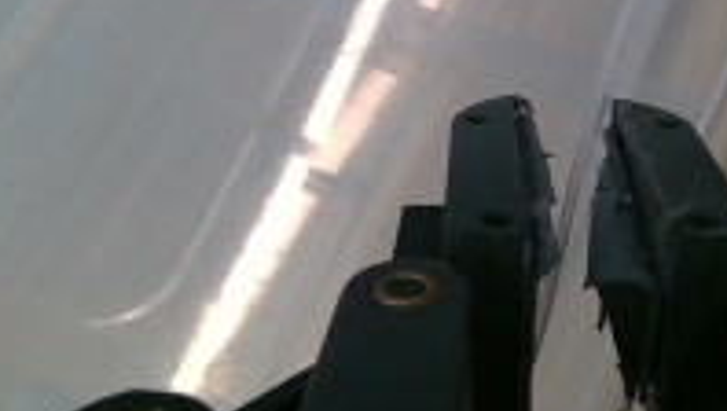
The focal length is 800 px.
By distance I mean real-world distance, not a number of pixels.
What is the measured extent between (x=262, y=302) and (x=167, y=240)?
41 millimetres

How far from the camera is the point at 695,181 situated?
0.08 meters

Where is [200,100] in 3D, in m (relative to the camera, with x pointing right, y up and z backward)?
(-0.058, 0.039, -0.301)

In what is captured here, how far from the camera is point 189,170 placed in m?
0.30

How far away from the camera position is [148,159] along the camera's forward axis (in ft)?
0.99

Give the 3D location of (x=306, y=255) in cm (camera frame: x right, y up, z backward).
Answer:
(-1.8, -1.6, -28.0)

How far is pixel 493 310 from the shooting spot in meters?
0.08

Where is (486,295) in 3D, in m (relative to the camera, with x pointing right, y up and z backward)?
(0.013, -0.009, -0.081)

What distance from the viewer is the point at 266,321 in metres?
0.28

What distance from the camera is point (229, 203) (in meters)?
0.29

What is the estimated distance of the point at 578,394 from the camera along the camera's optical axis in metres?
0.24

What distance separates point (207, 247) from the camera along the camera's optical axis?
11.36 inches

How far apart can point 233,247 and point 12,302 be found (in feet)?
0.26

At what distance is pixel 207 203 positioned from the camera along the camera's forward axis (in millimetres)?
292

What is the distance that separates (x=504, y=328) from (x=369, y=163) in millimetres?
202
